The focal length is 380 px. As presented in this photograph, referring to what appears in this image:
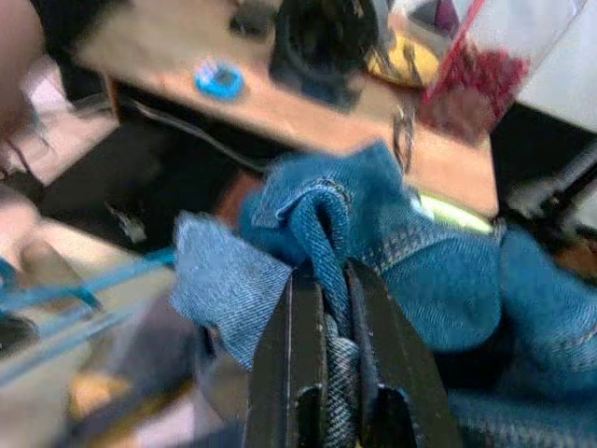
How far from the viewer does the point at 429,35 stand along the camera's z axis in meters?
0.77

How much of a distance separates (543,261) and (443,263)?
36 mm

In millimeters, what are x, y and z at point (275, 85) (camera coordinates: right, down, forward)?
(-39, -215, 608)

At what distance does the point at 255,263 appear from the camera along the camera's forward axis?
111mm

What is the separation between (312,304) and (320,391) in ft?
0.07

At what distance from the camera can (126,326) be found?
10.02 inches

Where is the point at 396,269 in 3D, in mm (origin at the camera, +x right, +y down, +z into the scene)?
(31, 16, 118)

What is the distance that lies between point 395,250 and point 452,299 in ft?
0.07

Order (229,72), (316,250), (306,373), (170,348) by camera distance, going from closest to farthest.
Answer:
(306,373), (316,250), (170,348), (229,72)

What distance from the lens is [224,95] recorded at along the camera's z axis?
0.54 m

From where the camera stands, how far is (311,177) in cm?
12.0

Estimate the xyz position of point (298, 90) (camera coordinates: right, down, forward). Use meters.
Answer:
(-0.001, -0.205, 0.602)

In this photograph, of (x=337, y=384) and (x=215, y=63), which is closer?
(x=337, y=384)

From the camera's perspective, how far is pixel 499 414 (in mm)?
88

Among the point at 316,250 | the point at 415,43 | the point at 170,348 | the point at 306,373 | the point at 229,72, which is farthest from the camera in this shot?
the point at 415,43

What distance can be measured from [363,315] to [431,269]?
4.9cm

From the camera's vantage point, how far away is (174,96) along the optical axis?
0.54 metres

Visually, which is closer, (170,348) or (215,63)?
(170,348)

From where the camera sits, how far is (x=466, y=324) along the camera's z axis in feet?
0.37

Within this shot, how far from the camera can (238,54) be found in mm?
643

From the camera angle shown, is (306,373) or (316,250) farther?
(316,250)

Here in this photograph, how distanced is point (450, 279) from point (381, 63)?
0.69 metres
